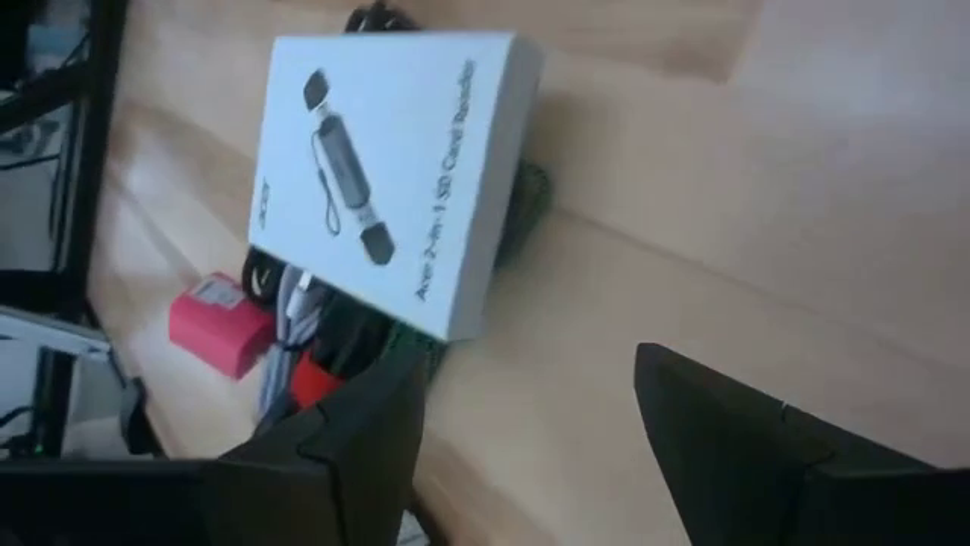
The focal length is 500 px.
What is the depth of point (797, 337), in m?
0.11
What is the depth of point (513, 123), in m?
0.13
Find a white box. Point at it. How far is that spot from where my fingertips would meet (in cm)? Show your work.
Where the fingertips would meet: pixel (535, 361), depth ≈ 10.9 cm
White box: pixel (397, 167), depth ≈ 14.9 cm
Ahead = object depth − fingertip depth = 14.9 − 10.9 = 4.0 cm
Right of the fingertips ≈ -3.8 cm
Down from the fingertips ≈ -5.2 cm
Straight-line distance = √(ahead² + right² + down²) = √(4.0² + (-3.8)² + (-5.2)²) = 7.6 cm
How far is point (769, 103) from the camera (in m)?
0.12
